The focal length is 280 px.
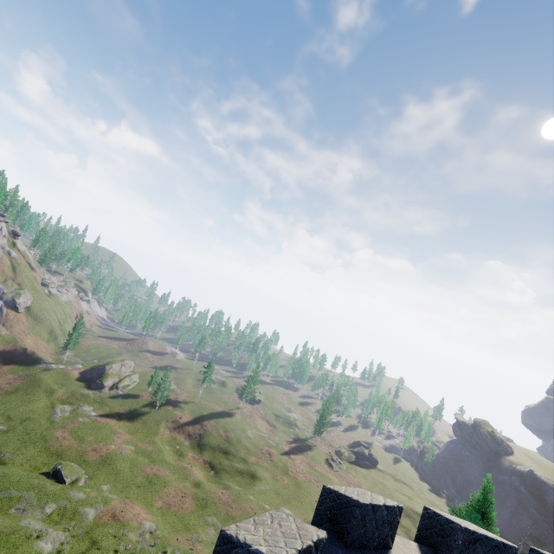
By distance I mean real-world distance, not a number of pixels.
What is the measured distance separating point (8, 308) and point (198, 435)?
2329 inches

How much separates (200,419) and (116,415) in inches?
777

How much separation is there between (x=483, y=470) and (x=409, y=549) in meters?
102

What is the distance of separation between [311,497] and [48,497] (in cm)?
4418

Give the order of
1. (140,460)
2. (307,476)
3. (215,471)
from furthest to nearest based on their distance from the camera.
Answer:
(307,476), (215,471), (140,460)

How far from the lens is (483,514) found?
19.3m

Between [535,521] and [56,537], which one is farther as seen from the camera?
[535,521]

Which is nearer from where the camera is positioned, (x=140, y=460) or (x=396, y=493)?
(x=140, y=460)

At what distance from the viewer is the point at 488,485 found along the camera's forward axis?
19.2 m

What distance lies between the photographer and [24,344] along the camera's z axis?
6862cm

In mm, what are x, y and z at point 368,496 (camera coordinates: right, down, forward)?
(2196, 5276, 6660)

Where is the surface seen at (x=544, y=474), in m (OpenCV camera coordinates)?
(67.70, 49.98, 70.00)

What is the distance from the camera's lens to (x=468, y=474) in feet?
261

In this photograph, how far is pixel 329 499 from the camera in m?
6.75

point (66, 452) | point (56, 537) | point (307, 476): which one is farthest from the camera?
point (307, 476)

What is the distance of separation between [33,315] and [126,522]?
70.4 metres

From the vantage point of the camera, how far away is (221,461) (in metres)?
59.3

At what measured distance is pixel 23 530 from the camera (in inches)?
1052

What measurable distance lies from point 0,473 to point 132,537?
61.7 ft

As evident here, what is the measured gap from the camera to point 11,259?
7862cm

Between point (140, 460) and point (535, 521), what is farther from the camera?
point (535, 521)

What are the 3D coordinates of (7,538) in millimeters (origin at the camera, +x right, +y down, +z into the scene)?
(-24351, 23648, 25016)

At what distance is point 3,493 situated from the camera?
103ft
